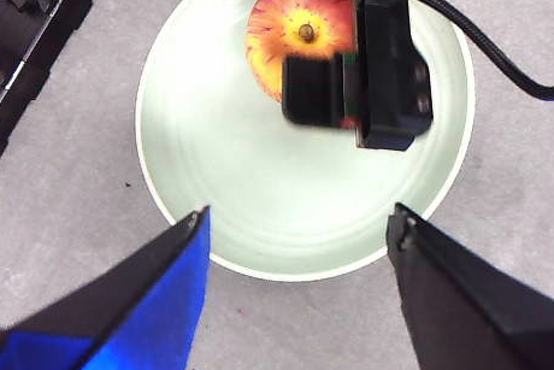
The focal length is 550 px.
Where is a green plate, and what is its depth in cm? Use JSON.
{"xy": [300, 199], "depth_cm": 32.0}
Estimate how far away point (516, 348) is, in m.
0.073
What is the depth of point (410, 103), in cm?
20.1
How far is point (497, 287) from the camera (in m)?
0.090
